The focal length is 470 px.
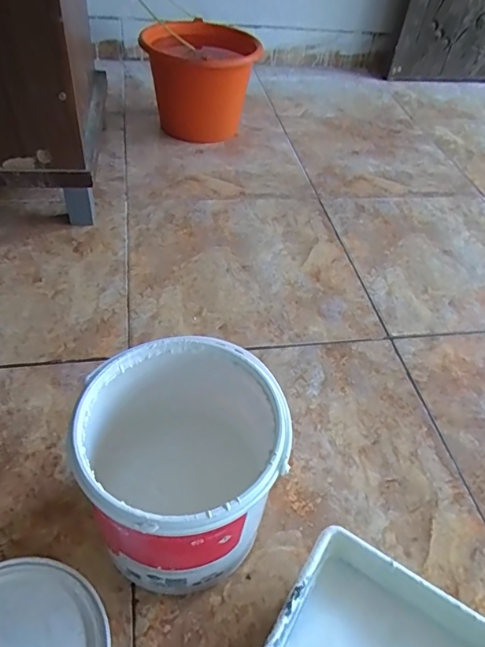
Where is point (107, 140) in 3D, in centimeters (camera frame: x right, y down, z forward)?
(-31.2, -42.3, 108.8)

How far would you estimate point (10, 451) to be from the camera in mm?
555

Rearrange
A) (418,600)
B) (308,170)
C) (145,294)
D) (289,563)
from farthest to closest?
1. (308,170)
2. (145,294)
3. (289,563)
4. (418,600)

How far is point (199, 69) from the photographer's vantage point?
0.984 m

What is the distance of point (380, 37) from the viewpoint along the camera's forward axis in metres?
1.562

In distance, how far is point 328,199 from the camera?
1.006 metres

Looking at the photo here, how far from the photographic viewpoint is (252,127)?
1.204 metres

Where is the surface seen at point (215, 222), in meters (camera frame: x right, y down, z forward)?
(-0.053, -0.196, 0.913)

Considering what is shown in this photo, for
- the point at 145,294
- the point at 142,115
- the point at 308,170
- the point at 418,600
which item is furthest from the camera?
the point at 142,115

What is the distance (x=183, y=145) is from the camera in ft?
3.659

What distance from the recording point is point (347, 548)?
1.490ft

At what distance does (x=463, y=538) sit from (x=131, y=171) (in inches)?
34.96

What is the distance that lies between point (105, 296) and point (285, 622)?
1.712 feet

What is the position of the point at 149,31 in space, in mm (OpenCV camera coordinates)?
(-206, -643, 1040)

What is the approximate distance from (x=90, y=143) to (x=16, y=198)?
17.5 cm

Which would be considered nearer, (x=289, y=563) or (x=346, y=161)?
(x=289, y=563)

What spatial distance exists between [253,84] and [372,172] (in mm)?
583

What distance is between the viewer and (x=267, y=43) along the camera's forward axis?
1.515 m

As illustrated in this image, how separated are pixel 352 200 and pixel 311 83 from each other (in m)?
0.708

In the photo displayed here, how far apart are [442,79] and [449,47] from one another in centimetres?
9.6

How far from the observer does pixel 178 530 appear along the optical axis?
1.114ft

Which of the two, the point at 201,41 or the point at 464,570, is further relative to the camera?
the point at 201,41

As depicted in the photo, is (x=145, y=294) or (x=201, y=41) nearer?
(x=145, y=294)
